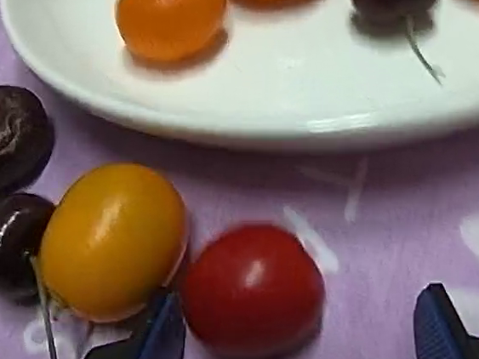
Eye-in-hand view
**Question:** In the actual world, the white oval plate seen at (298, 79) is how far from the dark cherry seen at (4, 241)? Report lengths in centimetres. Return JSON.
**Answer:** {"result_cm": 10.2}

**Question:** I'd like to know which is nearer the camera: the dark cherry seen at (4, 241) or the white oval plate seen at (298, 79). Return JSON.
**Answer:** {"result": "dark cherry"}

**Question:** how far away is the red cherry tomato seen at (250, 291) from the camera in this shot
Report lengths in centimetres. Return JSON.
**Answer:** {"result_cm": 10.6}

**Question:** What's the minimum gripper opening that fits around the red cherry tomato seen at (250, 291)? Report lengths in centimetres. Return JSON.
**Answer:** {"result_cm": 3.1}

